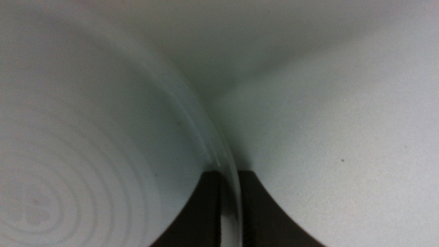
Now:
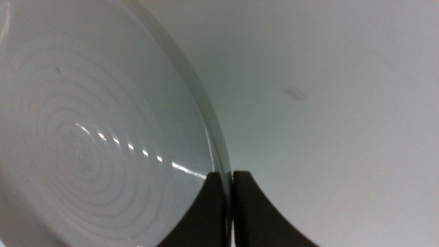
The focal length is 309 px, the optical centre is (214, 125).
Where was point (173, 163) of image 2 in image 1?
moved
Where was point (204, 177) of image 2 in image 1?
moved
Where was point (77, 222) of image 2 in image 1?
out of view
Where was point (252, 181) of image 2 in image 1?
on the gripper
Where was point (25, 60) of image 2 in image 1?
out of view
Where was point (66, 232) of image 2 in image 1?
out of view
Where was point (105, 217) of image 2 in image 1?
out of view
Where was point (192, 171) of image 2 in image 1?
moved
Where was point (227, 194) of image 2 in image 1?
on the gripper
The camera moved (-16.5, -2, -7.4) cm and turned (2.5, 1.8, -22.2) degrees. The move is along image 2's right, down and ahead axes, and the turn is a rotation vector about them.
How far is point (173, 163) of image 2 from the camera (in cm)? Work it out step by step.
Match in image 1: it moved, so can't triangulate
Depth ≈ 11.7 cm
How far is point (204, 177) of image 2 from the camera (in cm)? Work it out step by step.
Match in image 1: it moved, so can't triangulate
Depth ≈ 11.8 cm
